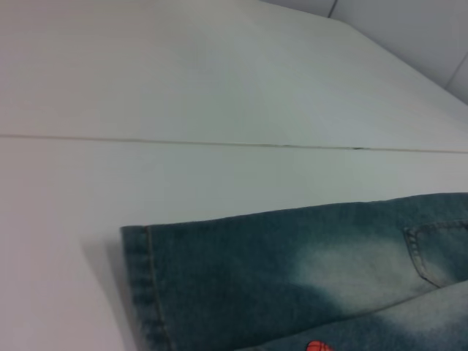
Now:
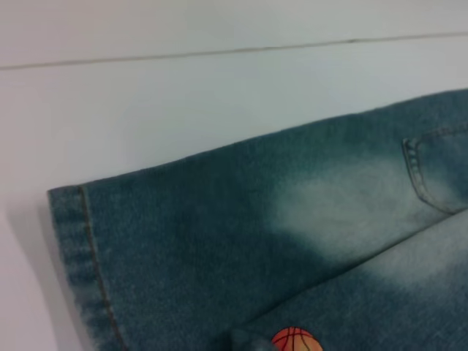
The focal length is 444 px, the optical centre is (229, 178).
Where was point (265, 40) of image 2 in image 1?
[285, 140]
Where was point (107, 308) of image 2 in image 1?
[161, 327]
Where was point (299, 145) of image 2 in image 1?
[317, 221]
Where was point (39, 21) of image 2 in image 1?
[108, 108]
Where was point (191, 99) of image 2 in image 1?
[226, 177]
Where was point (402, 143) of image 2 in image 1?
[403, 231]
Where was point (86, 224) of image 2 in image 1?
[148, 257]
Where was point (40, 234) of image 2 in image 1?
[108, 264]
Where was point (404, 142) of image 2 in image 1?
[405, 230]
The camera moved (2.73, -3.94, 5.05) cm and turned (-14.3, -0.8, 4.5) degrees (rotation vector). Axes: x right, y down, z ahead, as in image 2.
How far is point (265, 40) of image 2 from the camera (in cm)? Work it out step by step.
Match in image 1: (285, 140)
Lens distortion: small
Corrected for the turn = (285, 140) rotated by (14.3, 0.8, -4.5) degrees = (287, 18)
Shift in x = 287 − 265 = 22 px
Pixels from centre = 287 − 229 = 58 px
Depth = (focal length × move right − pixels from centre × move ahead) ÷ shift = (444 × 2.73 − 58 × 5.05) ÷ 22 = (1212.12 − 292.9) ÷ 22 = 919.22 ÷ 22 = 41.8 cm
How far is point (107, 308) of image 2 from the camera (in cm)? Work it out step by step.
Match in image 1: (161, 327)
Lens distortion: small
Corrected for the turn = (161, 327) rotated by (14.3, 0.8, -4.5) degrees = (178, 215)
Shift in y = 215 − 308 = -93 px
Pixels from centre = 215 − 178 = 37 px
Depth = (focal length × move down − pixels from centre × move ahead) ÷ shift = (444 × (-3.94) − 37 × 5.05) ÷ (-93) = (-1749.36 − 186.85) ÷ (-93) = -1936.21 ÷ (-93) = 20.8 cm
